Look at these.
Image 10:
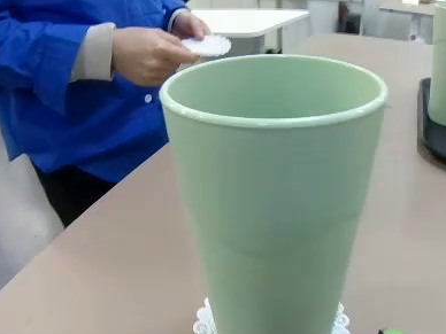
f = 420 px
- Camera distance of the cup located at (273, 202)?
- ~13.7cm
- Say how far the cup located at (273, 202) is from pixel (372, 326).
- ~15.4cm
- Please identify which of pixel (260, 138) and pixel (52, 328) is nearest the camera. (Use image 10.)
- Pixel (260, 138)
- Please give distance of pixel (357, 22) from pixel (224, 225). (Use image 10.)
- ~435.5cm
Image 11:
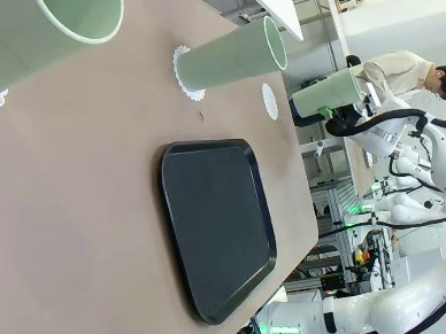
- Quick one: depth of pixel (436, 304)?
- ~88.0cm
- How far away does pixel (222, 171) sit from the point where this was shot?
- ~71.4cm
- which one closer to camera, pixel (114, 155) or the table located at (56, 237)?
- The table located at (56, 237)
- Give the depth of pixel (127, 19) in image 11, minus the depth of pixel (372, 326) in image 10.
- 30.8cm
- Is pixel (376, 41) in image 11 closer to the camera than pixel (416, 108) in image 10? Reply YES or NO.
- NO
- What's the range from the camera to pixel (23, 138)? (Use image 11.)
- ~35.3cm
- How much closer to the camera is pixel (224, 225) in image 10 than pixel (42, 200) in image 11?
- 20.8cm
